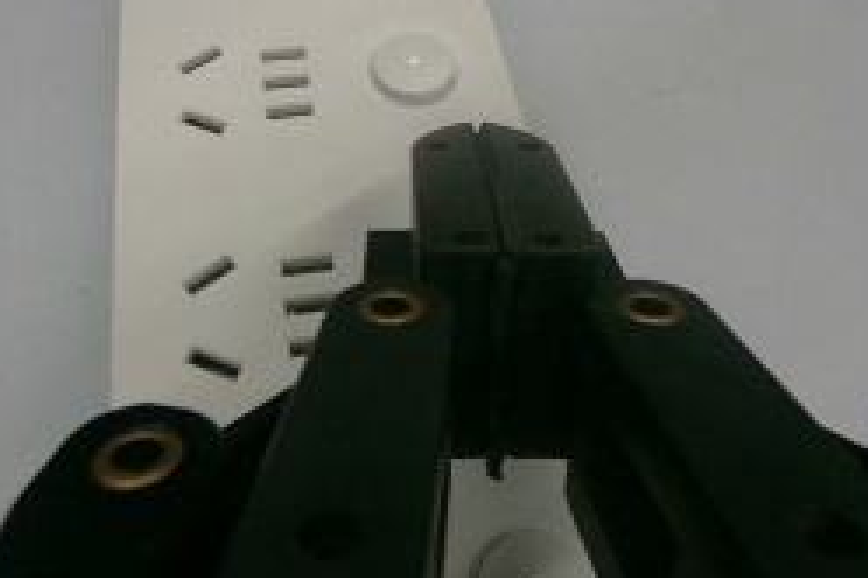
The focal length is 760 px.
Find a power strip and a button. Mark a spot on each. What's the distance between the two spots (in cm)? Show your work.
Power strip: at (204, 155), depth ≈ 12.1 cm
Button: at (414, 68), depth ≈ 13.1 cm
Gap in the image plane ≈ 3.7 cm
Depth gap = 13.1 − 12.1 = 1.0 cm
Straight-line distance = √(gap in the image plane² + depth gap²) = √(3.7² + 1.0²) = 3.8 cm
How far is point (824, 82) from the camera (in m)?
0.18
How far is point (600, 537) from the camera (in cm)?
7.6
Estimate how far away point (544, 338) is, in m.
0.08
